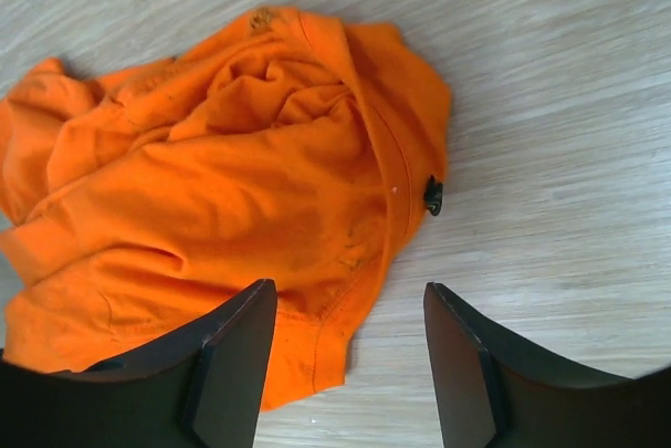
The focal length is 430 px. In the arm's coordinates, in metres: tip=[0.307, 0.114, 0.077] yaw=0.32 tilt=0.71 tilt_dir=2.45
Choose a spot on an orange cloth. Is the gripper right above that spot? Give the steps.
Orange cloth: pixel (276, 152)
Going straight down, the gripper lands at: (390, 256)
Error right in the picture ≈ -0.044 m
Error up in the picture ≈ 0.044 m
Picture right, in the arm's axes = (cos(yaw), sin(yaw)) = (cos(0.32), sin(0.32)) = (0.949, 0.315)
Picture up, in the arm's axes = (-sin(yaw), cos(yaw)) = (-0.315, 0.949)
Move = error right · picture right + error up · picture up = -0.044 · (0.949, 0.315) + 0.044 · (-0.315, 0.949) = (-0.056, 0.028) m
Target = tip + move = (0.307, 0.114) + (-0.056, 0.028) = (0.251, 0.142) m
Length of the move = √((-0.056)² + 0.028²) = 0.063 m
Lined up (within 0.02 m)? 0.063 ≥ 0.02, so no
